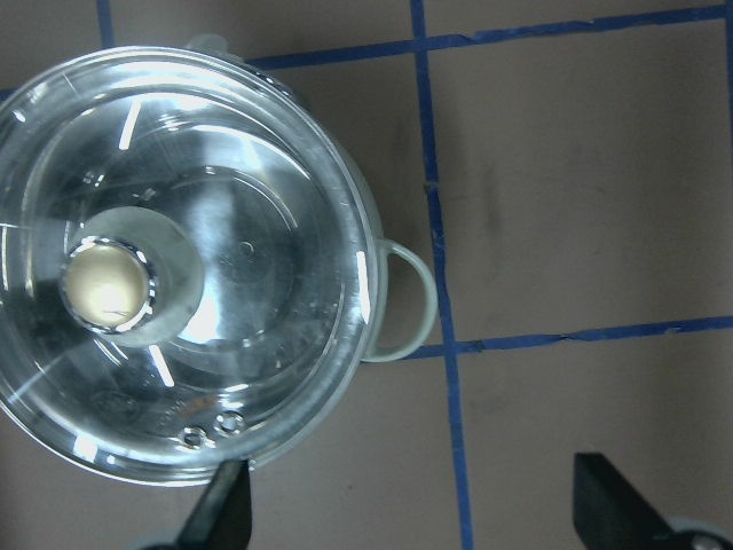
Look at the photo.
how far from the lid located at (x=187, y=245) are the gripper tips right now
6 inches.
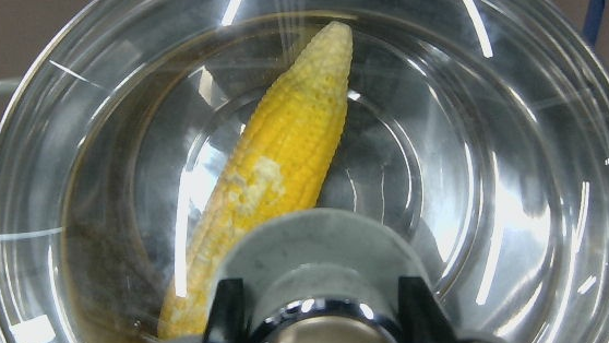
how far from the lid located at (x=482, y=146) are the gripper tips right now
5 inches.
